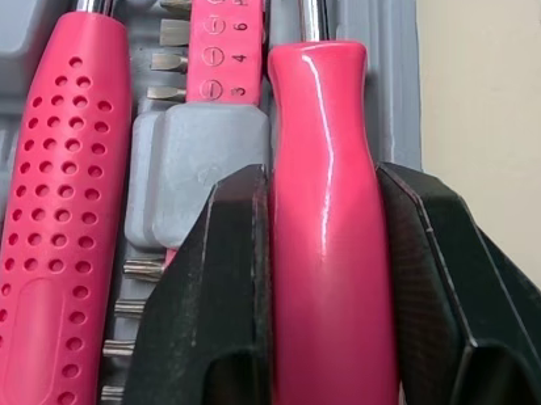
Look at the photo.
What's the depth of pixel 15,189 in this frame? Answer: It's about 10.0 centimetres away.
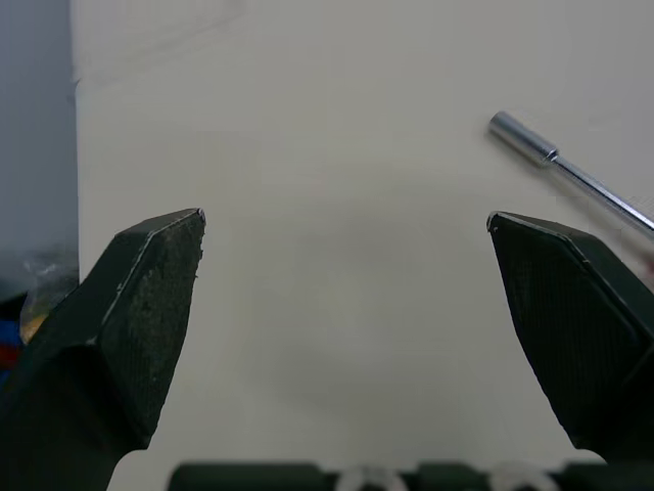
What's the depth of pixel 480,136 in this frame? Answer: It's about 19.0 centimetres away.
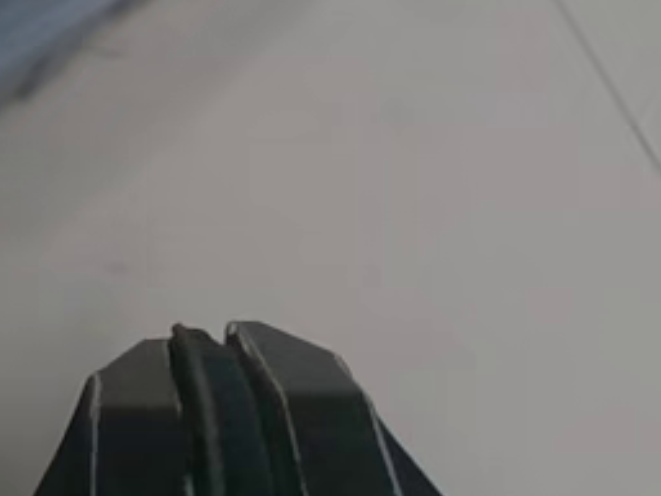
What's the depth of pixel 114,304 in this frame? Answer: It's about 13.4 centimetres away.
